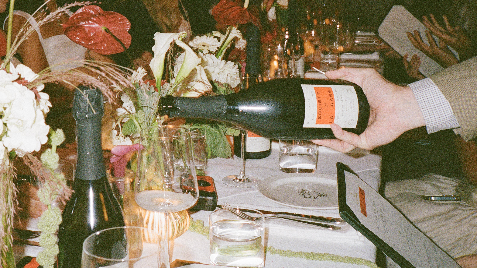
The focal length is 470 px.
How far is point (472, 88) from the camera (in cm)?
80.6
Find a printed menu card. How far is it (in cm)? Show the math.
Pixel: (386, 224)
Edge pixels: (337, 182), (460, 267)
Apparent span = √((460 - 337)² + (267 - 182)²) = 150 px
Real span ≈ 19.8 cm
Distance = focal length × real span / apparent span = 470 × 19.8 / 150 = 62.0 cm
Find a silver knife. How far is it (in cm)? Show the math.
Pixel: (305, 217)
Edge pixels: (217, 205), (346, 222)
Apparent span = √((346 - 217)² + (222 - 205)²) = 130 px
Real span ≈ 18.9 cm
Distance = focal length × real span / apparent span = 470 × 18.9 / 130 = 68.3 cm
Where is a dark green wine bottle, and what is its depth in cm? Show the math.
Pixel: (282, 108)
Edge pixels: (159, 108), (369, 109)
Apparent span = √((369 - 159)² + (109 - 108)²) = 210 px
Real span ≈ 34.9 cm
Distance = focal length × real span / apparent span = 470 × 34.9 / 210 = 78.1 cm
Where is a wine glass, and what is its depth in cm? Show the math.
Pixel: (242, 175)
Edge pixels: (241, 187), (243, 74)
Apparent span = √((243 - 241)² + (187 - 74)²) = 113 px
Real span ≈ 21.0 cm
Distance = focal length × real span / apparent span = 470 × 21.0 / 113 = 87.3 cm
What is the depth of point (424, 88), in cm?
82.6
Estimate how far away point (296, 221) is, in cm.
69.4
